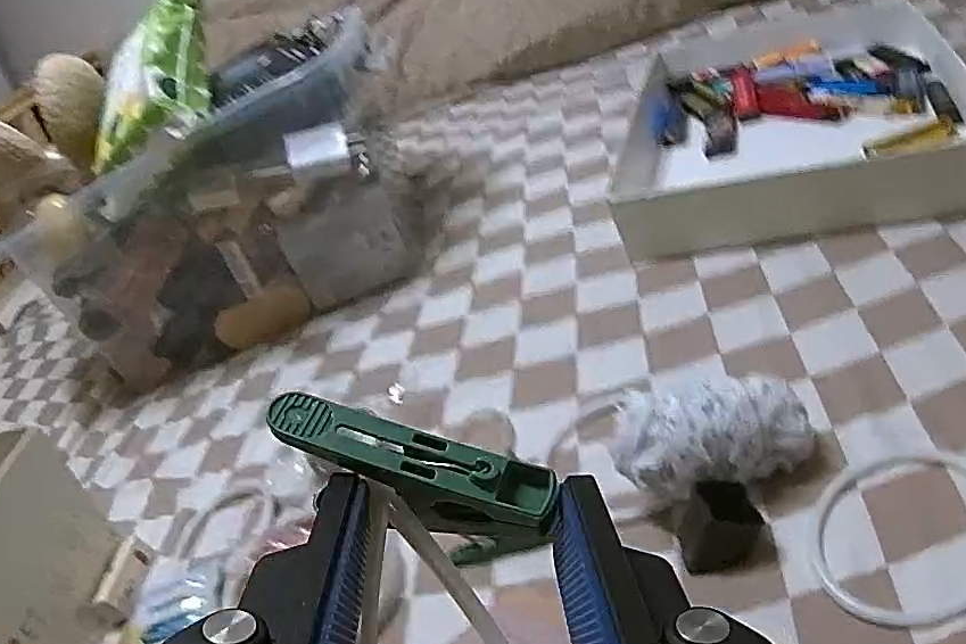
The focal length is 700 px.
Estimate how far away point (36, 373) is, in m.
0.739
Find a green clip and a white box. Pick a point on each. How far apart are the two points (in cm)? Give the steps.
Green clip: at (460, 489), depth ≈ 11.4 cm
White box: at (17, 577), depth ≈ 30.4 cm
Gap in the image plane ≈ 26.5 cm
Depth gap = 30.4 − 11.4 = 19.0 cm
Straight-line distance = √(gap in the image plane² + depth gap²) = √(26.5² + 19.0²) = 32.6 cm
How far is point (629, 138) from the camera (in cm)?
51.3
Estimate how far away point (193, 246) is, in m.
0.553
